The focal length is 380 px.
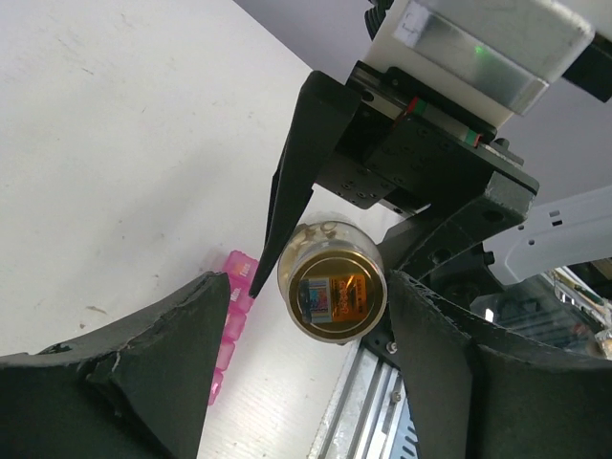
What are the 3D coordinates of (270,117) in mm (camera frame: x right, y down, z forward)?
(-50, -160, 515)

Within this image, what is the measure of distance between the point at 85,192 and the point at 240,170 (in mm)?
167

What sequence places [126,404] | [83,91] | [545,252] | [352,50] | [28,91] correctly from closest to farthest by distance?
[126,404] → [545,252] → [28,91] → [83,91] → [352,50]

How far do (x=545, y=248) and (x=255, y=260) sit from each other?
0.894 ft

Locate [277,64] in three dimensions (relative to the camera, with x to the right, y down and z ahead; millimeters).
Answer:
(-44, -258, 572)

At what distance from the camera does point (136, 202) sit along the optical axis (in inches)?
14.54

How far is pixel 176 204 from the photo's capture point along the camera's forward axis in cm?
39.0

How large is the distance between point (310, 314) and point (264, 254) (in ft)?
0.179

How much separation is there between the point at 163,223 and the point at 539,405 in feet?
1.208

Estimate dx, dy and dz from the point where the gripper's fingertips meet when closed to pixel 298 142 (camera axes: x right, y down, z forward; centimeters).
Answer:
(-0.3, -5.6, 0.7)

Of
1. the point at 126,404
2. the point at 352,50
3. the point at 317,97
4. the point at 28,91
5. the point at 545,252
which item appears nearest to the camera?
the point at 126,404

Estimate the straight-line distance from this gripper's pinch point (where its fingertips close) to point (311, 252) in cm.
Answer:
1.1

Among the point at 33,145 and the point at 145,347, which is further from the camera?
the point at 33,145

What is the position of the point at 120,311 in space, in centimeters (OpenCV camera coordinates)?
(-16.1, 6.7, 32.1)

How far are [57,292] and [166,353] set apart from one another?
0.910 feet

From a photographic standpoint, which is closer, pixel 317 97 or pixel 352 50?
pixel 317 97

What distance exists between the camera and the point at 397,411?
1.374 feet

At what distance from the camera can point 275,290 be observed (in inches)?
15.96

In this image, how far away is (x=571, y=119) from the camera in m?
0.556

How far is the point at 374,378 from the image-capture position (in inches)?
16.69

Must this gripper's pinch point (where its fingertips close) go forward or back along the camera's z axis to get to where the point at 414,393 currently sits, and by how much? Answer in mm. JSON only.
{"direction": "back", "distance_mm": 41}

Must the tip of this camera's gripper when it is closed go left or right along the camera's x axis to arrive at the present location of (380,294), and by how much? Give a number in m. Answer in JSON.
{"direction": "right", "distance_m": 0.029}

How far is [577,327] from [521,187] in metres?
0.750

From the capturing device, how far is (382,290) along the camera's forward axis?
0.480 ft

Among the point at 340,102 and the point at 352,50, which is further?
the point at 352,50

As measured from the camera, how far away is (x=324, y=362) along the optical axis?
39.7 cm

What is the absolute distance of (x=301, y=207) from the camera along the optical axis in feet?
0.576
